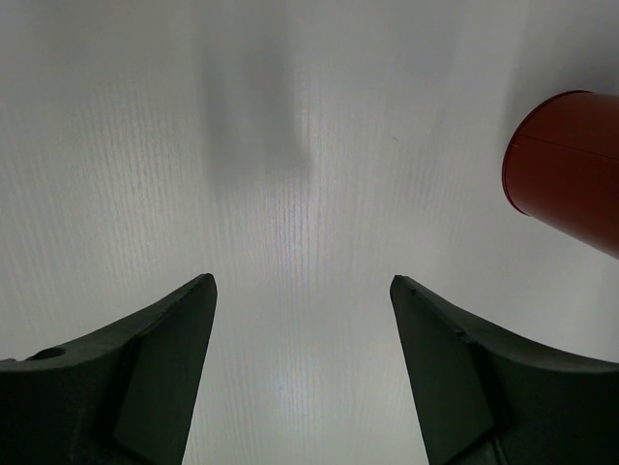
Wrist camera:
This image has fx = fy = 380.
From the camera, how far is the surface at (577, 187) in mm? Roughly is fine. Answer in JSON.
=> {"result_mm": 197}
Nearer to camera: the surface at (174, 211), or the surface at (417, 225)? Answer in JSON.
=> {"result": "surface at (174, 211)"}
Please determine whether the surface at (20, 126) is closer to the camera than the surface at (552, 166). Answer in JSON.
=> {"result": true}
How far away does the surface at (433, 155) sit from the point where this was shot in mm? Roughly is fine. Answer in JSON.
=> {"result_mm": 235}
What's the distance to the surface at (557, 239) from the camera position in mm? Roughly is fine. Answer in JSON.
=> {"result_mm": 286}
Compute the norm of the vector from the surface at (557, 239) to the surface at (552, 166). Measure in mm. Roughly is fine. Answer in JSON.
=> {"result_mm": 99}
